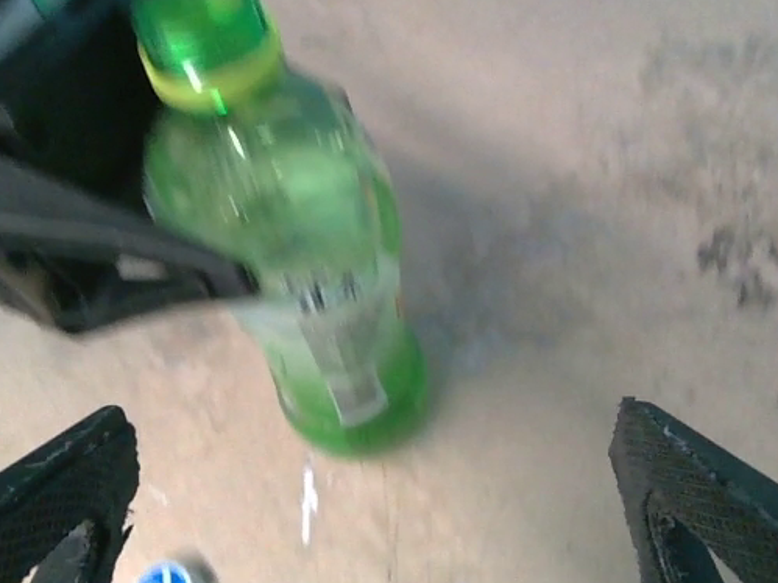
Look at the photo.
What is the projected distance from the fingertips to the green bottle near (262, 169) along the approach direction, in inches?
approx. 2.4 in
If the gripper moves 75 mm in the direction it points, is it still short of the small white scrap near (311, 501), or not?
yes
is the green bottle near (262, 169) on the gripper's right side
no
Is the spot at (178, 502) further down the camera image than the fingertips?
yes
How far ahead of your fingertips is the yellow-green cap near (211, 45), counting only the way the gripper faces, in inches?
approx. 2.3 in
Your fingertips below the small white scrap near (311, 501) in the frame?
no
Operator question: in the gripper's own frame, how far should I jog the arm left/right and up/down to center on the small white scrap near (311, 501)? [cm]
left: 2.8 cm / down: 16.7 cm
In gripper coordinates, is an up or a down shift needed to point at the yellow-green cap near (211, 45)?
up
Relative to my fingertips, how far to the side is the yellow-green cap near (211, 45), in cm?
left: 3.4 cm
